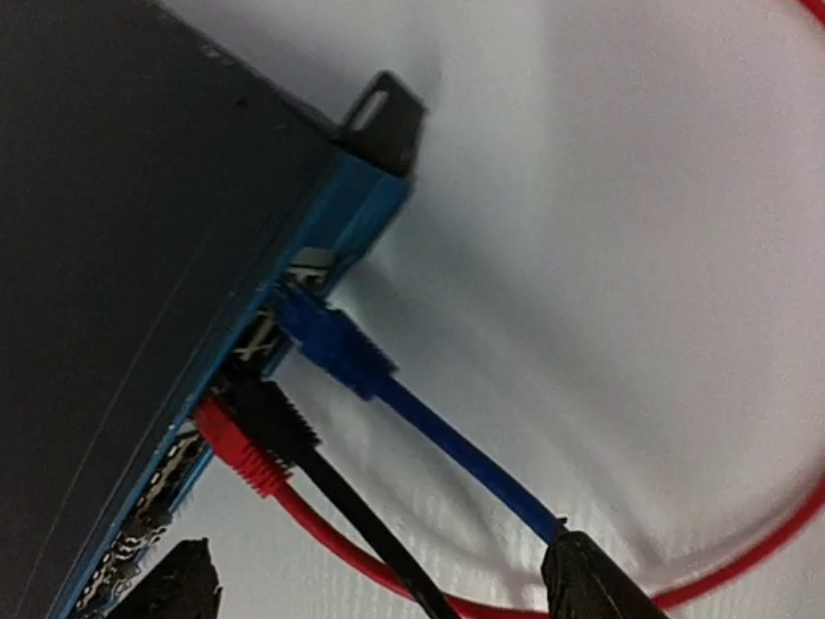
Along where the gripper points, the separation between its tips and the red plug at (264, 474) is 5 centimetres.
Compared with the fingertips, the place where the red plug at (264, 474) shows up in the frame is higher.
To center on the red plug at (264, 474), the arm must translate left.
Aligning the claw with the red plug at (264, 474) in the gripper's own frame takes 3 centimetres left and 2 centimetres down.
